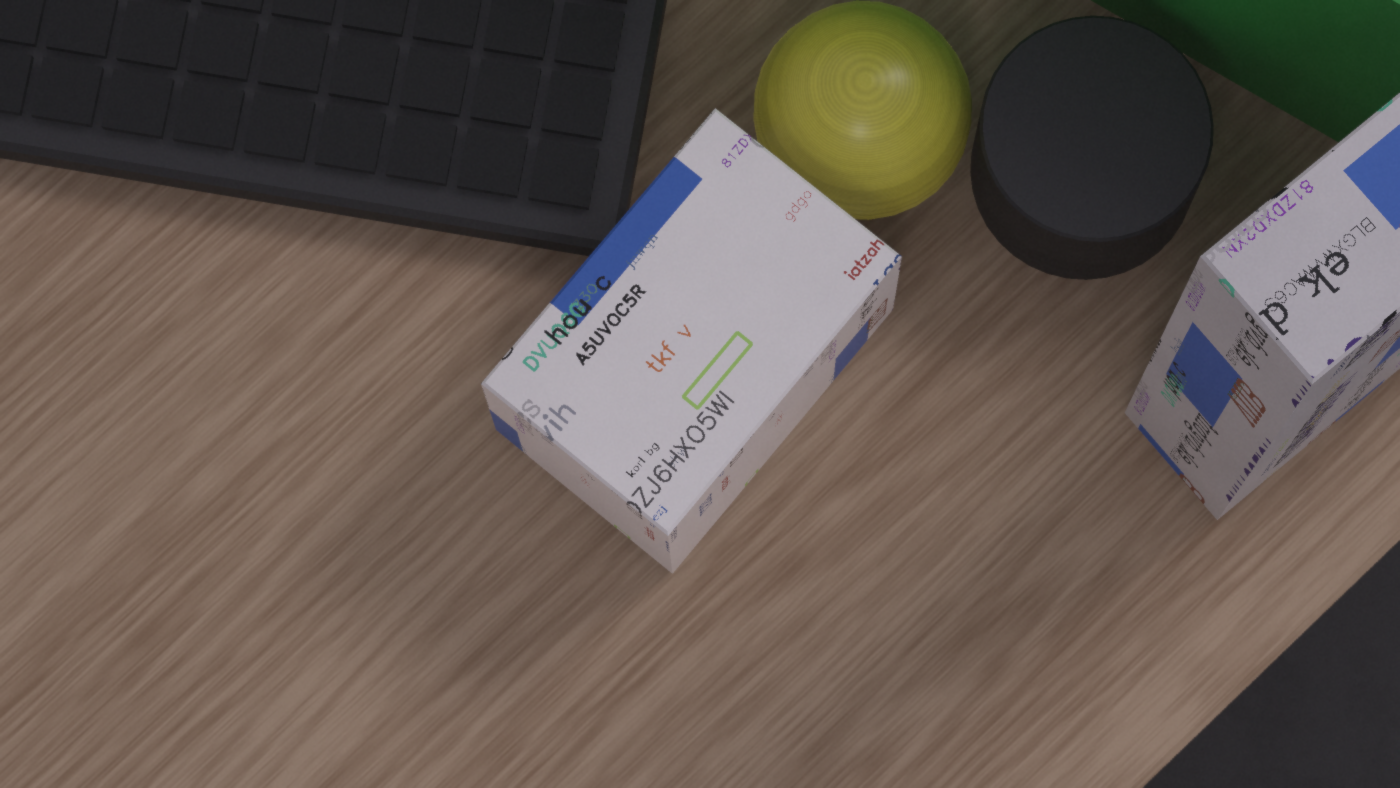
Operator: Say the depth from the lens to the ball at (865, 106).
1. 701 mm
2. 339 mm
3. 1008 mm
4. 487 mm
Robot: 3.
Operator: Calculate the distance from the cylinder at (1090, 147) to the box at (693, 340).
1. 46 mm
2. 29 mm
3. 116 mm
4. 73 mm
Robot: 3.
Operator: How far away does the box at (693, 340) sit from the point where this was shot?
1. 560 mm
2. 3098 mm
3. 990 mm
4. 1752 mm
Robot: 3.
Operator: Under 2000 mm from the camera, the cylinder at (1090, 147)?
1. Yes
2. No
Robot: 1.
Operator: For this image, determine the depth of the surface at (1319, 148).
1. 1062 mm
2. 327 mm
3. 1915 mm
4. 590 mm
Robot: 1.
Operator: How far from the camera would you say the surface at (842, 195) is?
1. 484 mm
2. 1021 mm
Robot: 2.
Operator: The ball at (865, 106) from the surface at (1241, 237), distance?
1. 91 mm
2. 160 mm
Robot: 2.
